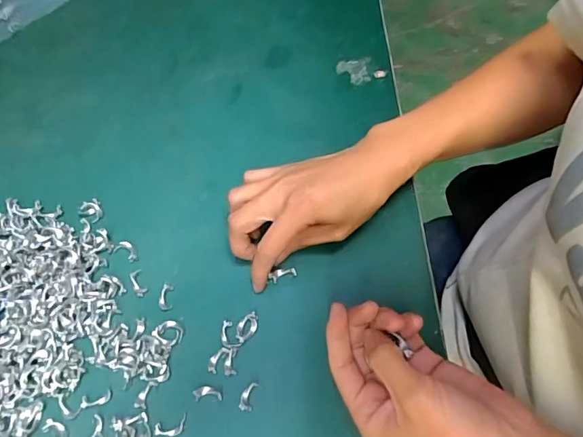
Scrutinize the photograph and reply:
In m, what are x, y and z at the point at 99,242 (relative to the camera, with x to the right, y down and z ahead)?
(-0.152, 0.019, 0.353)

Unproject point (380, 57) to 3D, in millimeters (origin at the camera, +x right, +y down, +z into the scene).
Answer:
(85, -154, 427)

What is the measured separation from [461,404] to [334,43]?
13.76 inches

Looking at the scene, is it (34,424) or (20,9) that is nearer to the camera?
(34,424)

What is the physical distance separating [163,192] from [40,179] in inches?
4.27

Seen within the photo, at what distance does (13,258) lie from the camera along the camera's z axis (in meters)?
0.344

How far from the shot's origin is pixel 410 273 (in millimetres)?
334

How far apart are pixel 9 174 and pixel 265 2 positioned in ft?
0.985

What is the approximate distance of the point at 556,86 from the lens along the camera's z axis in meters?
0.328

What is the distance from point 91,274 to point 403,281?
237 millimetres

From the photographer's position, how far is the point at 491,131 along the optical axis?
1.104ft

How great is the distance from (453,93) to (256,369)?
0.257 m

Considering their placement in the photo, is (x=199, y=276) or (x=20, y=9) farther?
(x=20, y=9)

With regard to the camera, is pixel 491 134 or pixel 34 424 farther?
pixel 491 134

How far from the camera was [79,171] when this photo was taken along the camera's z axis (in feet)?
1.278

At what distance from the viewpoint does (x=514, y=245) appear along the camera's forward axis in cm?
33.2

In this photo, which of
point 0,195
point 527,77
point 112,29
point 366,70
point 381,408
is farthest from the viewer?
point 112,29

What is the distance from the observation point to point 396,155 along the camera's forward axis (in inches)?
12.52

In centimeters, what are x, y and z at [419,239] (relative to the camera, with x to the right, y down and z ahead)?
(9.7, 1.6, 33.7)

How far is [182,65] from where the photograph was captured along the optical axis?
439mm

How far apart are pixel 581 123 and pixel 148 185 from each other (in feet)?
1.031

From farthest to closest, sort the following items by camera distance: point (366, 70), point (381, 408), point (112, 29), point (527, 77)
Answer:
point (112, 29)
point (366, 70)
point (527, 77)
point (381, 408)

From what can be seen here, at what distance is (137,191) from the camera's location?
38.2cm
